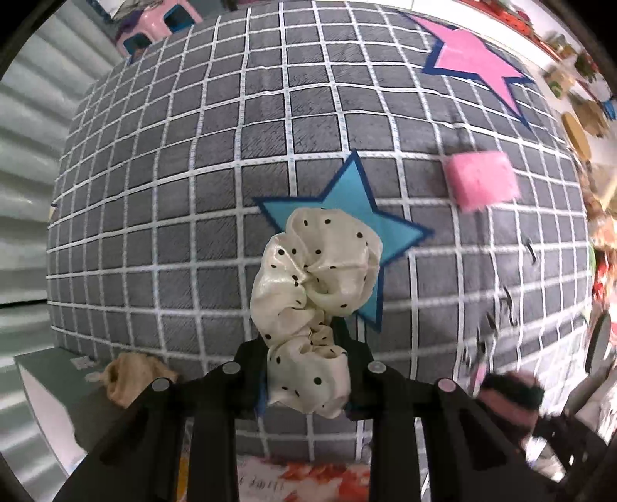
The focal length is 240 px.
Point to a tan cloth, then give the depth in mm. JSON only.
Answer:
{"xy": [128, 377], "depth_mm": 131}

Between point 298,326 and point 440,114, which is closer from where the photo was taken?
point 298,326

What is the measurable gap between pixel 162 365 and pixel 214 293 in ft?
0.29

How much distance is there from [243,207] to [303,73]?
0.14 meters

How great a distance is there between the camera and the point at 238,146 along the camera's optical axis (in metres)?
0.17

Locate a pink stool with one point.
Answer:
(162, 23)

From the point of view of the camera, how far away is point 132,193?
7.09 inches

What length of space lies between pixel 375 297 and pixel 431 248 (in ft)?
0.19

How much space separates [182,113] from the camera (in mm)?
178

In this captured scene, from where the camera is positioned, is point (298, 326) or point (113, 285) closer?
point (298, 326)

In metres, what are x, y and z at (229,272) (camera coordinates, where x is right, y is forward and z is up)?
(-0.055, 0.171, -0.007)

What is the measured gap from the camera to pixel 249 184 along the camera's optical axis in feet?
0.56

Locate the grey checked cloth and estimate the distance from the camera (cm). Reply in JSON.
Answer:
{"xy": [173, 192], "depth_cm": 17.6}

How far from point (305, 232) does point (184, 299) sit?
135 millimetres

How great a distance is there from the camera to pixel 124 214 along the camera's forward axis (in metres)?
0.18

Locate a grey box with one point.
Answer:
(50,386)

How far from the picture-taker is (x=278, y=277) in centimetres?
8.5

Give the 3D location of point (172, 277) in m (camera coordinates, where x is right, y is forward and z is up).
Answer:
(-0.109, 0.174, -0.013)

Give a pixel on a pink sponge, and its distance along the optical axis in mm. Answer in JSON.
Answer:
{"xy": [480, 179], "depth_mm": 134}

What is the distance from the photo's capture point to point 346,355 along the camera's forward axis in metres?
0.08

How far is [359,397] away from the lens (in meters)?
0.06

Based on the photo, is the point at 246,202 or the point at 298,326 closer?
the point at 298,326
